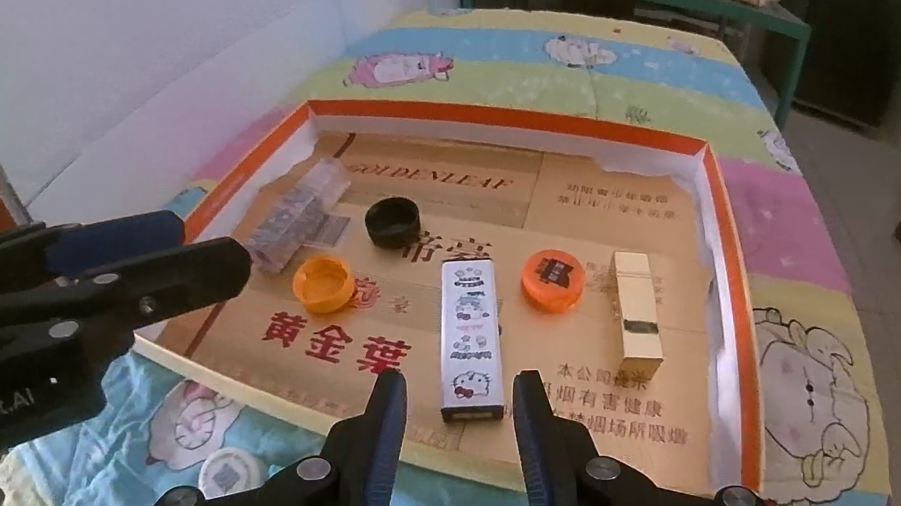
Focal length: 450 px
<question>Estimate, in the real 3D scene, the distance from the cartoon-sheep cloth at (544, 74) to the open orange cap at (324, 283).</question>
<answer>31.4 cm.</answer>
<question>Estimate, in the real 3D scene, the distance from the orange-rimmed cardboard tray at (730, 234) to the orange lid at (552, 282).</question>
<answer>9.8 cm.</answer>
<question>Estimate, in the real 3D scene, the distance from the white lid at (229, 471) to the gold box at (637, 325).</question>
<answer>18.1 cm.</answer>
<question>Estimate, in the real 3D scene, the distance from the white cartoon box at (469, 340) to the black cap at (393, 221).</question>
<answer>9.2 cm.</answer>
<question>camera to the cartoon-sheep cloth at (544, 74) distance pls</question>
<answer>41.2 cm.</answer>
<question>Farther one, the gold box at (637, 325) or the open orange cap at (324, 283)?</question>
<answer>The open orange cap.</answer>
